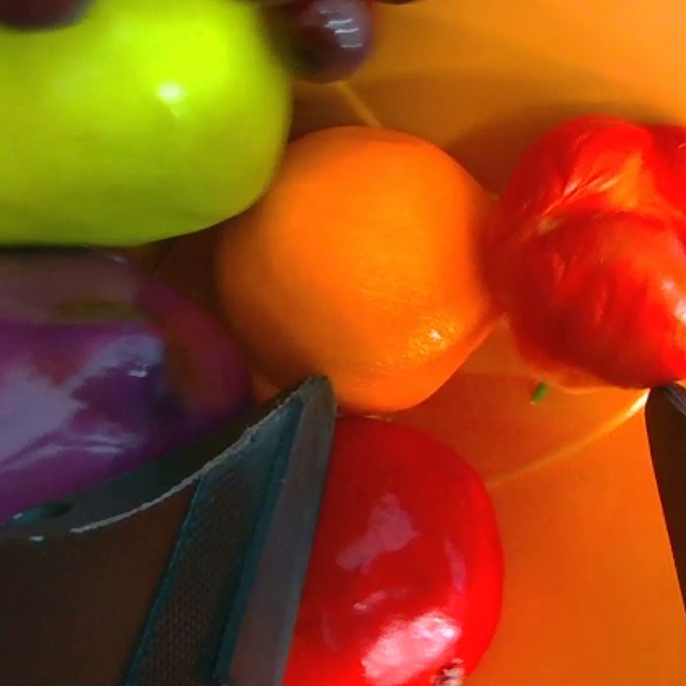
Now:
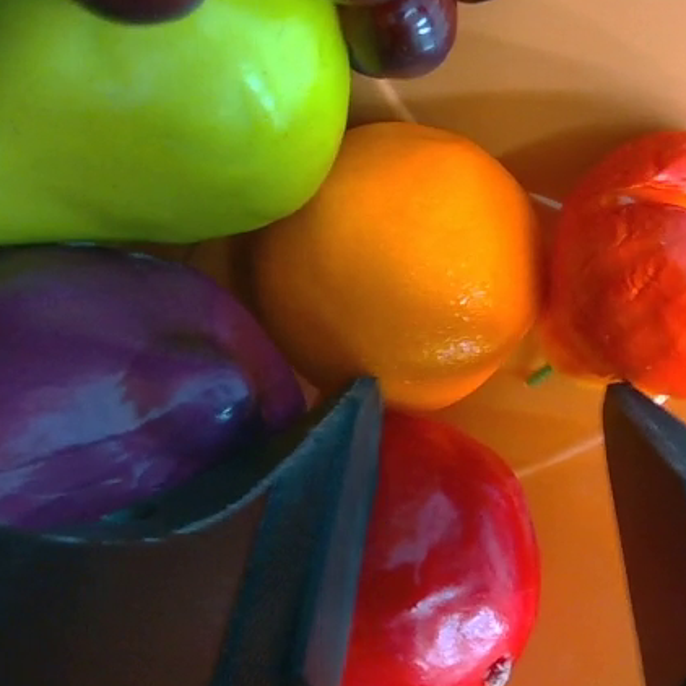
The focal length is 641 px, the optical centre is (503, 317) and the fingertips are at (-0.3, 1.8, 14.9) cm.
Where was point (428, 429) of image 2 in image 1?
[383, 429]
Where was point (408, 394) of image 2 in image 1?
[361, 393]
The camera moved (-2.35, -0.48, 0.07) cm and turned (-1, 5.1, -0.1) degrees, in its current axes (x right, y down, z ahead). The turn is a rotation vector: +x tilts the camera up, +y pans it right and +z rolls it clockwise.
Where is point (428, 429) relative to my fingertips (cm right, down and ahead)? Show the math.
Match in image 1: (383, 429)
Lens distortion: small
With the camera's turn undone = (383, 429) rotated by (1, -5.1, 0.1) degrees = (323, 419)
Disparity in x = 323 - 428 = -105 px
Pixels from centre = 323 - 503 = -180 px
Depth = (focal length * move right - pixels from centre * move ahead) / disparity = (641 * (-2.35) - (-180) * 0.07) / (-105) = (-1506.35 - (-12.6)) / (-105) = -1493.75 / (-105) = 14.2 cm
Right of the camera = (x - centre x) * depth / focal length = (428 - 503) * 14.2 / 641 = -1.7 cm
Down from the camera = (y - centre y) * depth / focal length = (429 - 317) * 14.2 / 641 = 2.5 cm
From the fingertips = (right, down, depth) - fingertips = (-1.7, 2.5, 14.2) - (-0.3, 1.8, 14.9) = (-1.4, 0.7, -0.7) cm
Would closing now pinch that exact spot? yes
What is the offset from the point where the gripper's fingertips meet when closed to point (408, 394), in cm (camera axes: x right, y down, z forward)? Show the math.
Match in image 1: (361, 393)
Lens distortion: small
With the camera's turn undone = (361, 393) rotated by (1, -5.1, 0.1) degrees = (300, 383)
Disparity in x = 300 - 408 = -108 px
Pixels from centre = 300 - 503 = -203 px
Depth = (focal length * move right - pixels from centre * move ahead) / disparity = (641 * (-2.35) - (-203) * 0.07) / (-108) = (-1506.35 - (-14.21)) / (-108) = -1492.14 / (-108) = 13.8 cm
Right of the camera = (x - centre x) * depth / focal length = (408 - 503) * 13.8 / 641 = -2.0 cm
Down from the camera = (y - centre y) * depth / focal length = (394 - 317) * 13.8 / 641 = 1.7 cm
From the fingertips = (right, down, depth) - fingertips = (-2.0, 1.7, 13.8) - (-0.3, 1.8, 14.9) = (-1.7, -0.1, -1.1) cm
Would closing now pinch that exact spot? yes
